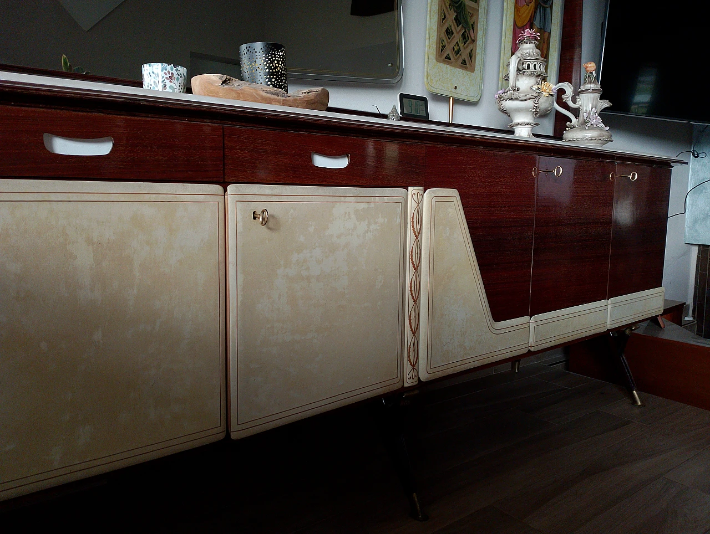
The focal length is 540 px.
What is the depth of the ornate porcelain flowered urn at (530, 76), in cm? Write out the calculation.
Edge pixels: (519, 34), (573, 124)
Actual size ≈ 30.9 cm
Size in pixels = √((573 − 519)² + (124 − 34)²) = 105 px
Distance = focal length × actual size / size in pixels = 540 × 30.9 / 105 = 158.9 cm
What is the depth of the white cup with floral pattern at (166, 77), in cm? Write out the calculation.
Edge pixels: (142, 74), (186, 79)
Actual size ≈ 8.2 cm
Size in pixels = √((186 − 142)² + (79 − 74)²) = 44 px
Distance = focal length × actual size / size in pixels = 540 × 8.2 / 44 = 100.6 cm
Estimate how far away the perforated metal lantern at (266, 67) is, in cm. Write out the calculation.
Edge pixels: (266, 41), (266, 85)
Actual size ≈ 9.2 cm
Size in pixels = 85 − 41 = 44 px
Distance = focal length × actual size / size in pixels = 540 × 9.2 / 44 = 112.9 cm
